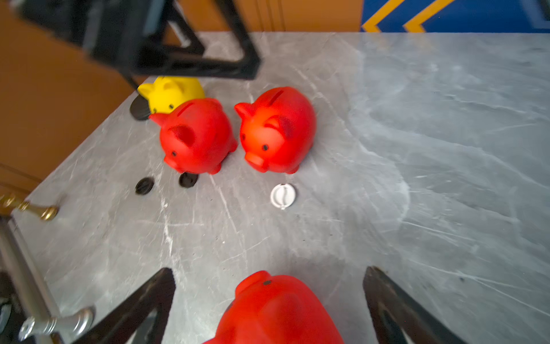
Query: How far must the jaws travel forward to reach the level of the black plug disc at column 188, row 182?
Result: 24 cm
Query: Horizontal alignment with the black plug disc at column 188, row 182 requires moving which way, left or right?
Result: left
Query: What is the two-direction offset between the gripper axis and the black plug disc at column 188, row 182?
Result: left by 15 cm, down by 9 cm
